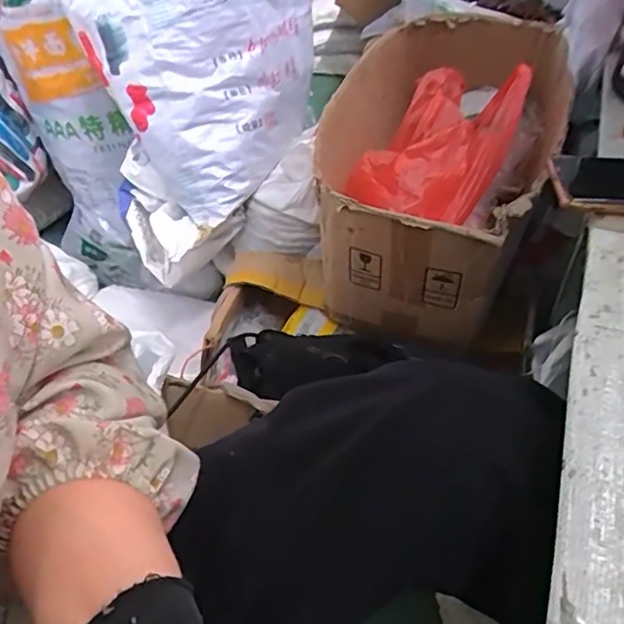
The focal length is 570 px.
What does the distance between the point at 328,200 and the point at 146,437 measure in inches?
16.77

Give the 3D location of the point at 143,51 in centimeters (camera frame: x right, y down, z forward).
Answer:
(-24.4, -37.7, 81.9)

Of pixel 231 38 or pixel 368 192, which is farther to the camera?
pixel 231 38

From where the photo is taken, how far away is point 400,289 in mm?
693

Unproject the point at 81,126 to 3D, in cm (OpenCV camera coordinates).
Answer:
(-40.7, -32.9, 100.2)

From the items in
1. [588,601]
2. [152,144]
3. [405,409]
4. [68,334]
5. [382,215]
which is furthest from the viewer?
[152,144]

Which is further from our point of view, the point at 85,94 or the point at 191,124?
the point at 85,94

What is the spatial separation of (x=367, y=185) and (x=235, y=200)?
28.6cm

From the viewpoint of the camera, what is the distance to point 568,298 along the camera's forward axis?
0.59 meters

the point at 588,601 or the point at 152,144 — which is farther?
the point at 152,144

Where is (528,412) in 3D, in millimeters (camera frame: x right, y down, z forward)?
(122, 57, 328)

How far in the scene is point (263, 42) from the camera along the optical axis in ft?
2.77

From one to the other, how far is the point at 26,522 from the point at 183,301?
0.91 metres

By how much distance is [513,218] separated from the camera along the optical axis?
0.58 m

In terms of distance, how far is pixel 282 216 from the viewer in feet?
2.91

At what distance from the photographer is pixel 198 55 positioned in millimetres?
829

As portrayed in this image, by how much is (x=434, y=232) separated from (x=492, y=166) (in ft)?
0.65

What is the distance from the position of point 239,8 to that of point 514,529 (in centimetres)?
80.5

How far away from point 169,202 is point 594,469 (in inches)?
32.30

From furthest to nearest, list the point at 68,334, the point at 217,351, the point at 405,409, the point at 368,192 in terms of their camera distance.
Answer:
the point at 217,351
the point at 368,192
the point at 405,409
the point at 68,334

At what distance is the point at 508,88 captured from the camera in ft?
2.44

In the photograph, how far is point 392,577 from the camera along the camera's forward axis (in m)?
0.35

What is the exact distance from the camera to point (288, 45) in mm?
927
